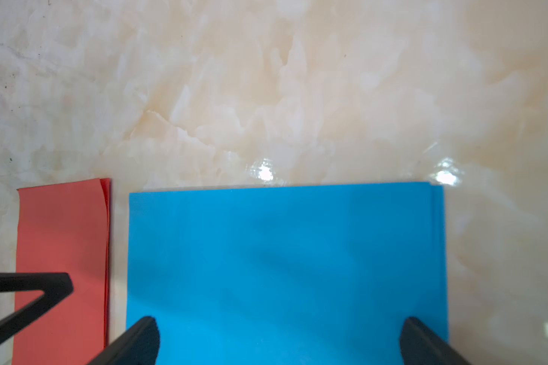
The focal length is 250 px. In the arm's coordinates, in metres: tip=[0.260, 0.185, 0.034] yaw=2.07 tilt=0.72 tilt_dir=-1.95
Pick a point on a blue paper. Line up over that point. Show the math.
Blue paper: at (281, 281)
Where the gripper would land: (307, 316)
Error right in the picture ≈ -0.013 m
Error up in the picture ≈ 0.013 m
Picture right, in the arm's axes = (cos(yaw), sin(yaw)) = (cos(2.07), sin(2.07)) = (-0.479, 0.878)
Picture up, in the arm's axes = (-sin(yaw), cos(yaw)) = (-0.878, -0.479)
Move = error right × picture right + error up × picture up = -0.013 × (-0.479, 0.878) + 0.013 × (-0.878, -0.479) = (-0.005, -0.018) m
Goal = tip + move = (0.260, 0.185) + (-0.005, -0.018) = (0.255, 0.167) m
Distance to move = √((-0.005)² + (-0.018)²) = 0.019 m
Lined up before moving (within 0.02 m)? 0.019 < 0.02, so yes
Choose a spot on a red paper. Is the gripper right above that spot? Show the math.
Red paper: at (63, 232)
Where the gripper would land: (307, 316)
Error right in the picture ≈ -0.247 m
Error up in the picture ≈ 0.024 m
Picture right, in the arm's axes = (cos(yaw), sin(yaw)) = (cos(2.07), sin(2.07)) = (-0.479, 0.878)
Picture up, in the arm's axes = (-sin(yaw), cos(yaw)) = (-0.878, -0.479)
Move = error right × picture right + error up × picture up = -0.247 × (-0.479, 0.878) + 0.024 × (-0.878, -0.479) = (0.097, -0.228) m
Goal = tip + move = (0.260, 0.185) + (0.097, -0.228) = (0.357, -0.043) m
Distance to move = √(0.097² + (-0.228)²) = 0.248 m
Lined up (within 0.02 m)? 0.248 ≥ 0.02, so no
